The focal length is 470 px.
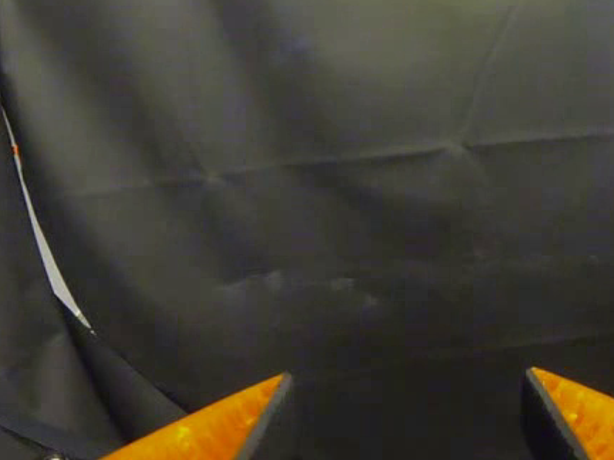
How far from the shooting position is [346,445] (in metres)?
0.848

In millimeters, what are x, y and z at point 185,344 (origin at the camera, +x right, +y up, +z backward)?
(-196, -203, -695)

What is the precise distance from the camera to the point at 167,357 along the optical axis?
2.314 feet

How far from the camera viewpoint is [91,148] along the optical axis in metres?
0.542

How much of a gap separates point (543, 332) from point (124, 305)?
666 mm

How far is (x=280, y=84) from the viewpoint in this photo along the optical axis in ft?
1.817

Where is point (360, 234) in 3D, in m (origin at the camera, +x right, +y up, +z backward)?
(0.074, -0.008, -0.646)

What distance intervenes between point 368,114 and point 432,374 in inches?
19.98

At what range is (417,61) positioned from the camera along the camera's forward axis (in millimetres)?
540

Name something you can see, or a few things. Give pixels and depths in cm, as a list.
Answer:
- black cloth wall [405, 205]: 62.1 cm

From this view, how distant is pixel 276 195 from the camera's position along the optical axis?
615mm

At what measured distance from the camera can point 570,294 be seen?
651 millimetres

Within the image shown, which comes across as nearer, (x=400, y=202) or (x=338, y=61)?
(x=338, y=61)

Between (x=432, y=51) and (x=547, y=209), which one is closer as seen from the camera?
(x=432, y=51)

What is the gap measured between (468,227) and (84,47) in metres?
0.587

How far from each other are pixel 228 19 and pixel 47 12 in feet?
0.805

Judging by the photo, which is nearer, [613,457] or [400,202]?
[613,457]

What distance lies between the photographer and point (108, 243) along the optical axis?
0.599m
